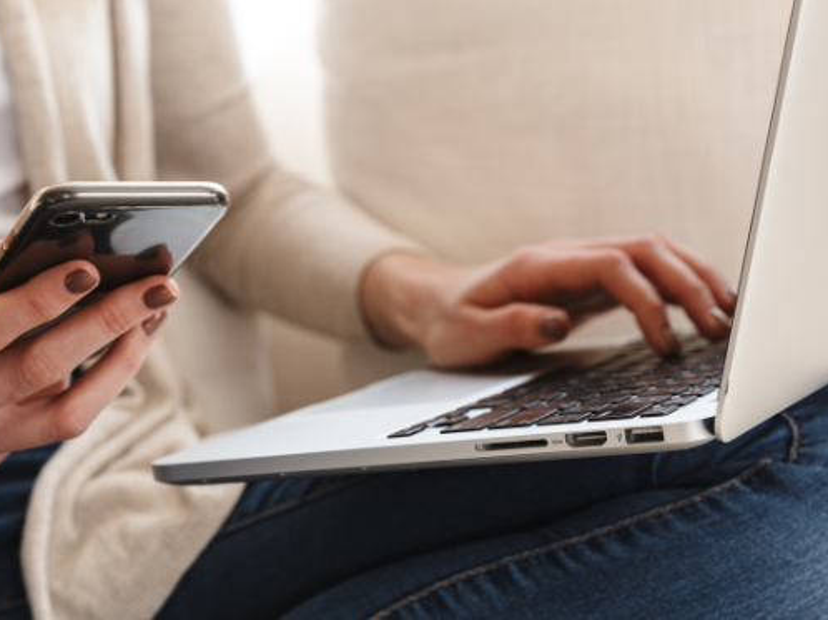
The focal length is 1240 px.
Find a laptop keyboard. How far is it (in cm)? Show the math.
Position in the image: (592, 393)
Opposite edges: (389, 436), (722, 366)
Apparent span = √((722 - 389)² + (436 - 366)²) = 340 px
True span ≈ 14.0 cm
Distance = focal length × true span / apparent span = 1240 × 14.0 / 340 = 51.1 cm
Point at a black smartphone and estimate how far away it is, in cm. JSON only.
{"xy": [103, 233], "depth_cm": 41.9}
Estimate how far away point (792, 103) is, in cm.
38.7
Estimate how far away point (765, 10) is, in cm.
67.6
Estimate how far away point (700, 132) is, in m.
0.698
